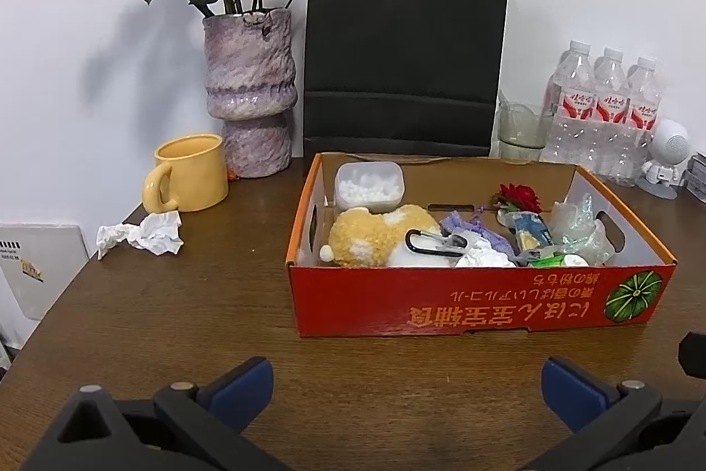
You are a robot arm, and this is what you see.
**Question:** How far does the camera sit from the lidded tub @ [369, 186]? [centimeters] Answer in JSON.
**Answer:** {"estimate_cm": 40.6}

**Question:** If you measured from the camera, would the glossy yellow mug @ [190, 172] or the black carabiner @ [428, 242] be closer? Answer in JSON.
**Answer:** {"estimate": "black carabiner"}

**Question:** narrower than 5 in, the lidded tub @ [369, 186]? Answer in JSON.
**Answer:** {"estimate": true}

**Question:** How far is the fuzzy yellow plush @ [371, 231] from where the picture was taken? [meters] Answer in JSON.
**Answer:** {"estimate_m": 0.376}

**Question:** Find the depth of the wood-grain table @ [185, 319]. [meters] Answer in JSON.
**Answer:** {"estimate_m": 0.335}

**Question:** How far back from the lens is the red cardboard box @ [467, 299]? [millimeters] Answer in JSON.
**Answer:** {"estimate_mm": 315}

